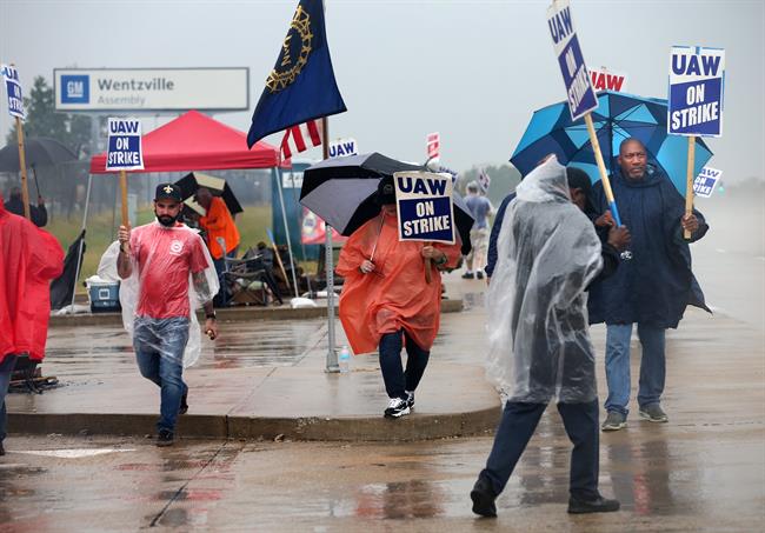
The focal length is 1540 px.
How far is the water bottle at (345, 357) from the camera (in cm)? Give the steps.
Opposite edges: (344, 345), (344, 372)
Real size ≈ 26.2 cm
Size in pixels = 372 − 345 = 27 px
Depth = focal length × real size / size in pixels = 1540 × 26.2 / 27 = 1494.4 cm
